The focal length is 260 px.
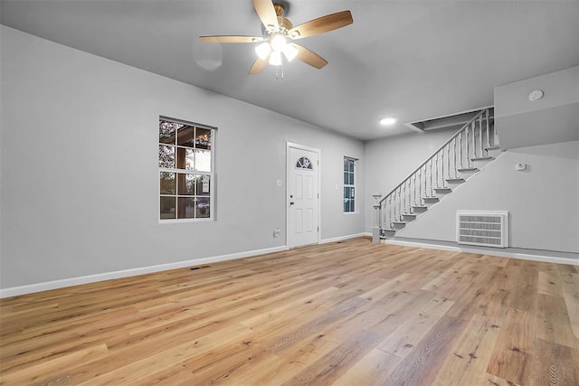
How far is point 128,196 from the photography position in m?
3.38

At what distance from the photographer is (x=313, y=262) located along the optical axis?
4.20 metres

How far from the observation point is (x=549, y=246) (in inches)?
168

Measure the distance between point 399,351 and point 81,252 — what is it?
3418mm

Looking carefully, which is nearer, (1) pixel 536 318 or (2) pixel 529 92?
(1) pixel 536 318

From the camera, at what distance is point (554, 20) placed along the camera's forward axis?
2.52 m

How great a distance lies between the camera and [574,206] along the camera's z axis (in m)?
4.10

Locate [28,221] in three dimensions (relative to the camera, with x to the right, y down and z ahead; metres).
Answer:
(-2.74, 0.30, 2.74)

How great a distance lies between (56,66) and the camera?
2936mm

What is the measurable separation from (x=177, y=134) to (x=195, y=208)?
3.86 feet

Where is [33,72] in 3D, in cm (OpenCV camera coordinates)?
(-276, -130, 281)

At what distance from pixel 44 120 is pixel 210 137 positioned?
6.58ft

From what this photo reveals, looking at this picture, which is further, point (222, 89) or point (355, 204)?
point (355, 204)

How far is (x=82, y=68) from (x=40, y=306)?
2.63 m

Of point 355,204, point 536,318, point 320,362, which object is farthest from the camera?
point 355,204

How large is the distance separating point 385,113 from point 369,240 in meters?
3.13

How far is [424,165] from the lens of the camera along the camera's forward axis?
6.42m

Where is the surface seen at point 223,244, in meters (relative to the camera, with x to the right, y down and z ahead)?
(-1.08, 0.85, 4.30)

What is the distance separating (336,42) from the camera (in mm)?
2855

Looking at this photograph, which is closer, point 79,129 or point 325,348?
point 325,348

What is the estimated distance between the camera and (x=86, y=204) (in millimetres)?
3078

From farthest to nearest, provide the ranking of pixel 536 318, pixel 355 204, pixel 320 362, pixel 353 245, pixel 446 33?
pixel 355 204
pixel 353 245
pixel 446 33
pixel 536 318
pixel 320 362

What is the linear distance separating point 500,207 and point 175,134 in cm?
577
